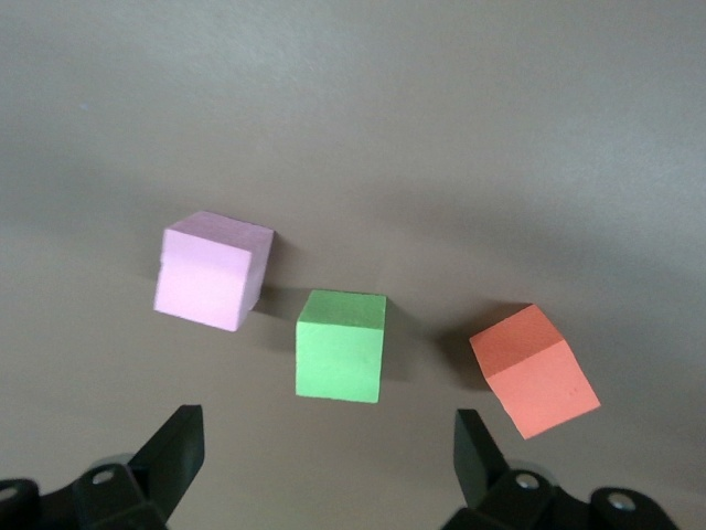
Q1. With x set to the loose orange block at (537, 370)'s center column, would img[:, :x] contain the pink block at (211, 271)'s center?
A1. yes

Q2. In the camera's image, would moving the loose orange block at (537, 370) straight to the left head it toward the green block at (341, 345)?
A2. yes

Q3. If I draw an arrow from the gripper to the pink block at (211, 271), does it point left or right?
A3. left

